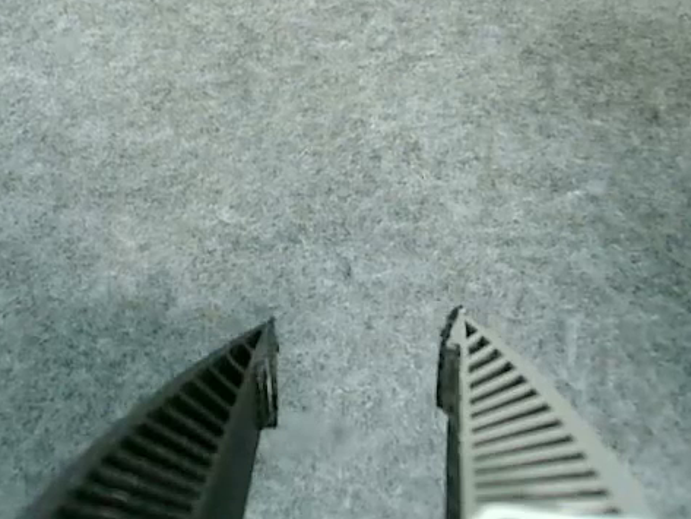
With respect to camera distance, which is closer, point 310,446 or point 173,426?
point 173,426

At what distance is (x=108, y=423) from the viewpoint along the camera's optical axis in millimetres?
184

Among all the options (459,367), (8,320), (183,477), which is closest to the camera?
(183,477)

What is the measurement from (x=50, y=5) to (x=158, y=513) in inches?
9.68

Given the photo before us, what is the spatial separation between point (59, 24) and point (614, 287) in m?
0.227

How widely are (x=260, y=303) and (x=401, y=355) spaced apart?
0.045m

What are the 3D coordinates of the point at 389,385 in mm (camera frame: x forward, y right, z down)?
(185, 12, 35)

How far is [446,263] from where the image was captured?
0.203 m

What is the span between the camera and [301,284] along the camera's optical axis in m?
0.201

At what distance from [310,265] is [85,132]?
99 millimetres

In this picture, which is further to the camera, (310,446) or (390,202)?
(390,202)

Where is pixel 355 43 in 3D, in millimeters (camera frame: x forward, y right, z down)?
(248, 4, -82)

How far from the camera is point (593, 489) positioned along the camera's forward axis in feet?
0.295

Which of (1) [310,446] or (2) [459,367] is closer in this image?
(2) [459,367]

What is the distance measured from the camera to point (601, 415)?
181 mm

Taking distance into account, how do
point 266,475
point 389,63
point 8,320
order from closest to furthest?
point 266,475 → point 8,320 → point 389,63

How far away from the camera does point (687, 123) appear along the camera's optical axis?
0.738 feet

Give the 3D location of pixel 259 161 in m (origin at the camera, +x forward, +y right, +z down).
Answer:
(0.223, -0.029, -0.033)

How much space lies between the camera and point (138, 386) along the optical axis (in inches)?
7.39

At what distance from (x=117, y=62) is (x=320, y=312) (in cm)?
13.2

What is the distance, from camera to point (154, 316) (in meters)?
0.197

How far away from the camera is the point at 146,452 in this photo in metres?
0.094
